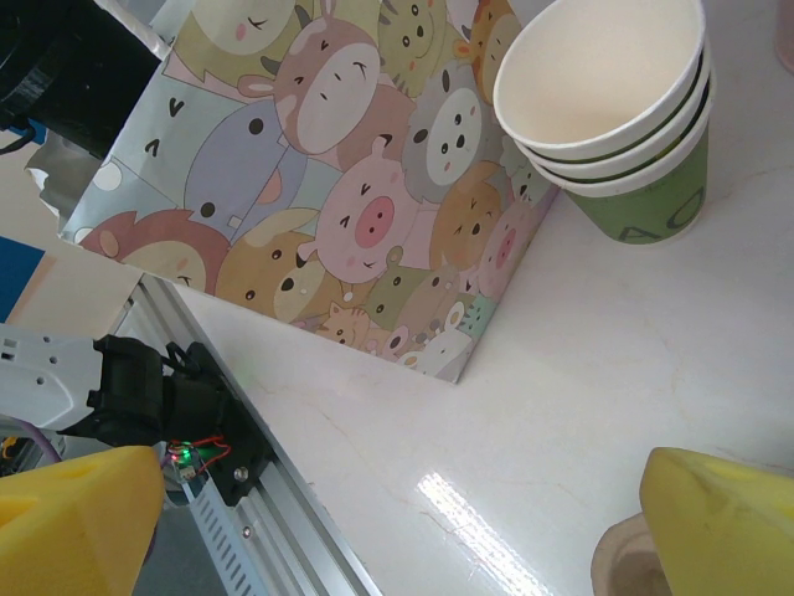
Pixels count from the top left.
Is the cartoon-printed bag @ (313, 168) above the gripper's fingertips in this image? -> yes
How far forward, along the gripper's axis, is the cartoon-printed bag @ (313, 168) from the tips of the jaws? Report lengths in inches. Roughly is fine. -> 5
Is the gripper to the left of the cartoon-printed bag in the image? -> no
